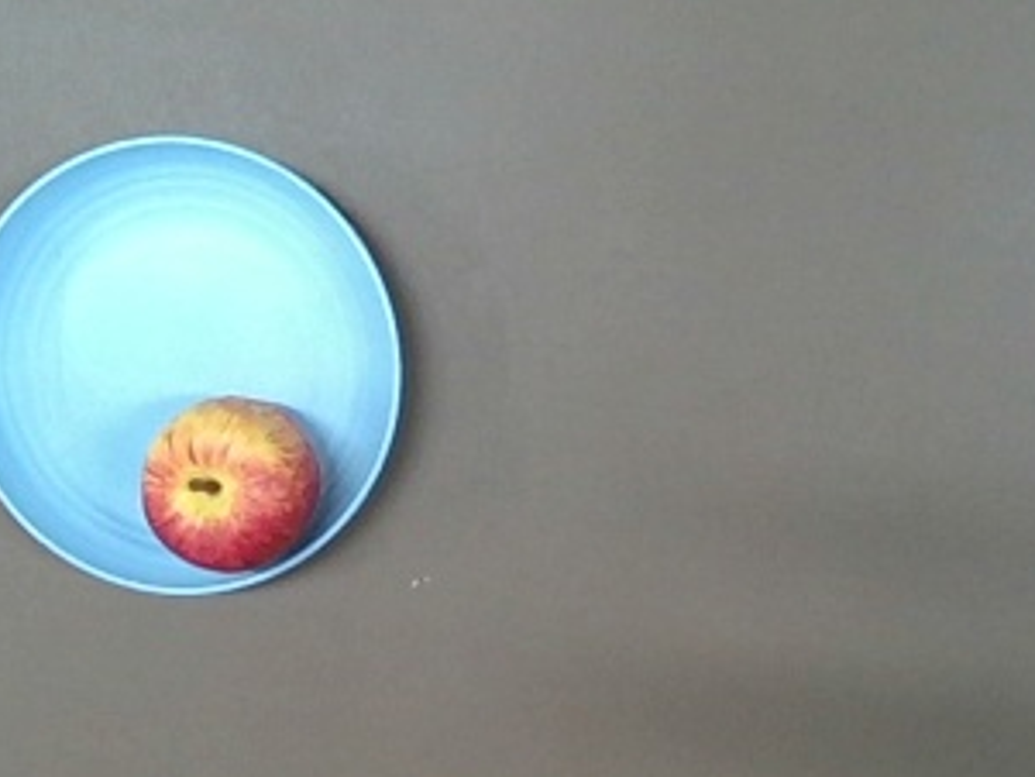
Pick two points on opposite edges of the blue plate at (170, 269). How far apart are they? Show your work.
True size: about 20.0 cm
Edge pixels: (177, 139), (177, 593)
Apparent size = 593 - 139 = 454 px
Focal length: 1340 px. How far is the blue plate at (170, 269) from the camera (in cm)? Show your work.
Distance from the camera = focal length * true size / apparent size = 1340 * 20.0 / 454 = 59.0 cm
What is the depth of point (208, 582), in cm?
60.1
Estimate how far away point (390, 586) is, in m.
0.615
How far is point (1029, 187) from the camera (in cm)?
56.9
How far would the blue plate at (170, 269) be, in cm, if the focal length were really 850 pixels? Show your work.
Distance from the camera = focal length * true size / apparent size = 850 * 20.0 / 454 = 37.4 cm
